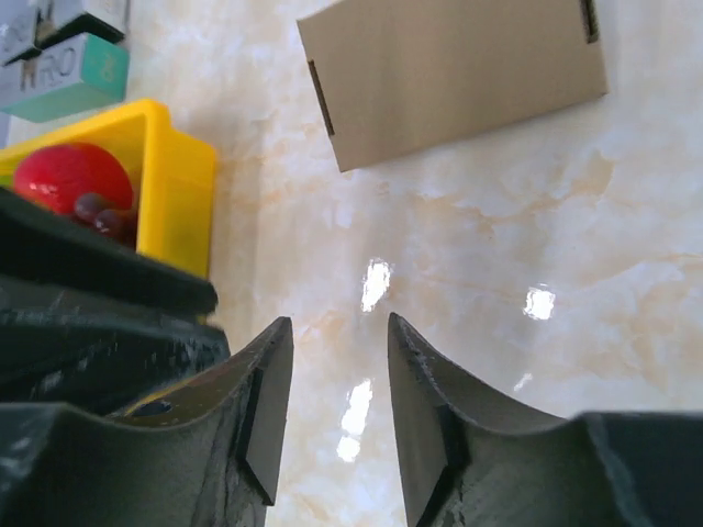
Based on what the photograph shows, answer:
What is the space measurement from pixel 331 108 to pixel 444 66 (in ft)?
0.204

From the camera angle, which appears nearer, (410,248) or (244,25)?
(410,248)

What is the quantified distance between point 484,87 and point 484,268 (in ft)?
0.282

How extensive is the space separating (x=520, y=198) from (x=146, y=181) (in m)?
0.222

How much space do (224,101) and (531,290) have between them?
264mm

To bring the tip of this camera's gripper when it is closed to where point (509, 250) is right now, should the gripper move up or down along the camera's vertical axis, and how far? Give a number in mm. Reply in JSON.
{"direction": "up", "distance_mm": 28}

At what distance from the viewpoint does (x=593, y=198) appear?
7.63 inches

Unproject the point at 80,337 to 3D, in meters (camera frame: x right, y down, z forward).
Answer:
(-0.076, 0.020, 0.119)

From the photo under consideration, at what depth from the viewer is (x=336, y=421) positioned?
10.12 inches

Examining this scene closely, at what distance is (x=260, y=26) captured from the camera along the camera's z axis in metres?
0.317

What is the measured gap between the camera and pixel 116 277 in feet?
0.499

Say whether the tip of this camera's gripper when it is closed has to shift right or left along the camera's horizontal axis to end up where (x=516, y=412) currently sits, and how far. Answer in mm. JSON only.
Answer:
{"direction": "right", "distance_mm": 32}

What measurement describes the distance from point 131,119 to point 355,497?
28.2 centimetres

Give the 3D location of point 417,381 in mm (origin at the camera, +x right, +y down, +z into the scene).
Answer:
(14, 24, 91)

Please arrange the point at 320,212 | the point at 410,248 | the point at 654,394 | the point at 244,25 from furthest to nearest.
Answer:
the point at 244,25 → the point at 320,212 → the point at 410,248 → the point at 654,394

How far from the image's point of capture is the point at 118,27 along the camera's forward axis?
40.6 cm

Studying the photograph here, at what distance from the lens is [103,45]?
0.389 metres

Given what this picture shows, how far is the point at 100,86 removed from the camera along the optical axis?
39.0 cm

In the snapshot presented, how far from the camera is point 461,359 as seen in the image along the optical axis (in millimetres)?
220

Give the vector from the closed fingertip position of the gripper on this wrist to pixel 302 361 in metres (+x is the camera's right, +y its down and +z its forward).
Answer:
(-0.027, 0.040, 0.125)

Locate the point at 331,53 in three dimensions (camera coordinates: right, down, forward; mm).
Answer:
(-10, -110, 220)

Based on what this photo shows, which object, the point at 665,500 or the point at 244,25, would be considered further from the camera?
the point at 244,25

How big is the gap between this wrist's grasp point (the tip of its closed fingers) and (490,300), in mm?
99

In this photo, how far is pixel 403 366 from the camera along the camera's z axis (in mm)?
107

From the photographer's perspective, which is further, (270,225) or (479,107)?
(270,225)

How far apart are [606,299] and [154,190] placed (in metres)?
0.260

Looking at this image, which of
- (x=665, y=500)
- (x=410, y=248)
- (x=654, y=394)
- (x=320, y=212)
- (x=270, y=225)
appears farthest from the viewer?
(x=270, y=225)
